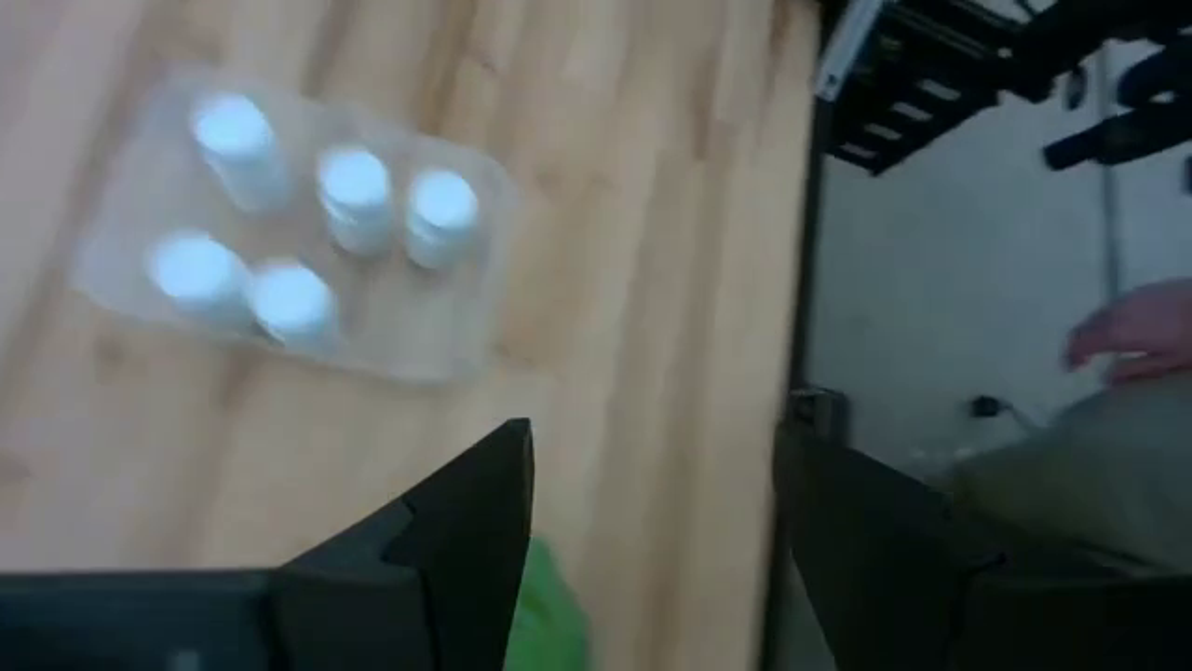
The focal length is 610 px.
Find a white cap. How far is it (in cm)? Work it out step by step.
Location: (444, 204)
Edge pixels: (410, 202), (477, 202)
Span in the image = 477 - 410 = 67 px
Actual span ≈ 4.0 cm
Depth = focal length × actual span / span in the image = 610 × 4.0 / 67 = 36.4 cm
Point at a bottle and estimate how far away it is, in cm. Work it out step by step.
Location: (230, 123)
Edge pixels: (216, 95), (268, 211)
Span in the image = √((268 - 216)² + (211 - 95)²) = 127 px
Actual span ≈ 7.9 cm
Depth = focal length × actual span / span in the image = 610 × 7.9 / 127 = 37.9 cm
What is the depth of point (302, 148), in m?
0.435
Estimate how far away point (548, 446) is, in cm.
44.7
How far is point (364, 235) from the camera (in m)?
0.400
